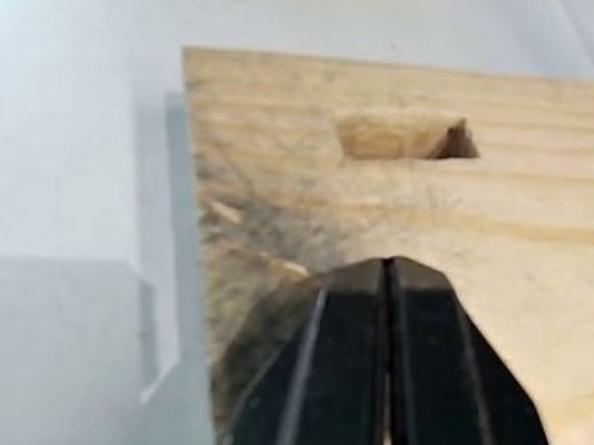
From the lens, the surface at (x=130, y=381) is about 0.105 m away.
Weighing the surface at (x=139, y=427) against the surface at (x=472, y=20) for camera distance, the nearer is the surface at (x=139, y=427).
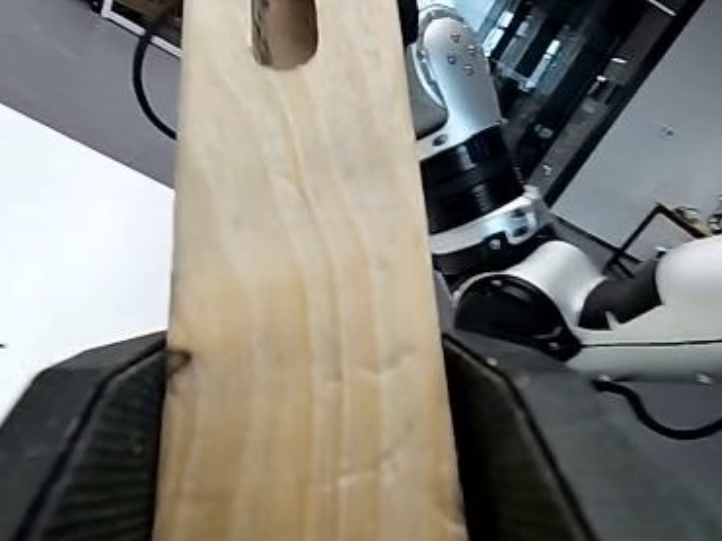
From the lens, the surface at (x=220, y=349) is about 0.081 m away.
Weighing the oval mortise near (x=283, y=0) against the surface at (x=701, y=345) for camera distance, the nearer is the oval mortise near (x=283, y=0).
